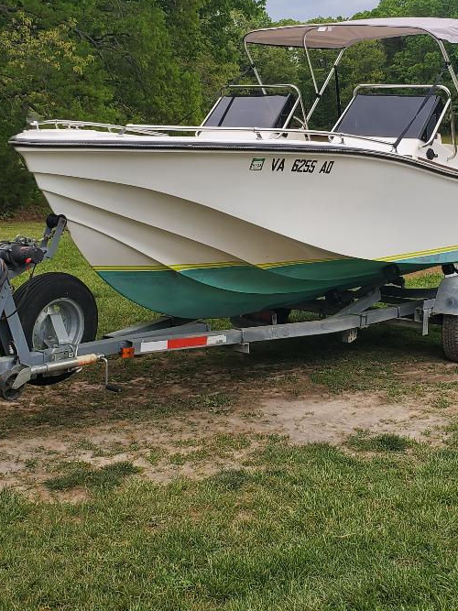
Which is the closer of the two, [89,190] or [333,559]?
[333,559]

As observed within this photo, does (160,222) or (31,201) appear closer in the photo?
(160,222)

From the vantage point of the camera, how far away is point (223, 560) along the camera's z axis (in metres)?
3.85

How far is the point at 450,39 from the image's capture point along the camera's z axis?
745cm

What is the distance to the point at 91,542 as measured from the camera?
4125mm

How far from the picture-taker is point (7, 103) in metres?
22.2

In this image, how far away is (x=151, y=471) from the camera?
5.24 m

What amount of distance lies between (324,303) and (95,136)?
10.8 feet

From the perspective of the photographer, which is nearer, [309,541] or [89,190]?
[309,541]

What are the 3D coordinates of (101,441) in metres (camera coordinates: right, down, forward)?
(-0.85, 0.90, 5.81)

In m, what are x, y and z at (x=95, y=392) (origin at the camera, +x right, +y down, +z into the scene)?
(-1.07, 0.70, 7.01)

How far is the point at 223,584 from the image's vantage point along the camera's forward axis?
3.65 metres

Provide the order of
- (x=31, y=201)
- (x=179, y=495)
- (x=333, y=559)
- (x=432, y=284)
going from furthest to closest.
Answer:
(x=31, y=201) > (x=432, y=284) > (x=179, y=495) > (x=333, y=559)

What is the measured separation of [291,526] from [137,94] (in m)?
21.3

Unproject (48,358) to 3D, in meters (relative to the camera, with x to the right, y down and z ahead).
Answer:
(-1.16, 0.34, 5.61)

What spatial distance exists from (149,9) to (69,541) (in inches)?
850

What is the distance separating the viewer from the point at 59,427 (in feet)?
20.0

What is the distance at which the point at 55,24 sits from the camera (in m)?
21.7

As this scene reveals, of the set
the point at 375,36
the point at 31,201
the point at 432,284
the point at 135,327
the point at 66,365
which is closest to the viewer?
the point at 66,365

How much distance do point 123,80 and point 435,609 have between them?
22312 millimetres

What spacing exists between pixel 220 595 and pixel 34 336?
9.22ft

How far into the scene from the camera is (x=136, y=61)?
23.4 metres

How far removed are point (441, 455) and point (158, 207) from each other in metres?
2.55
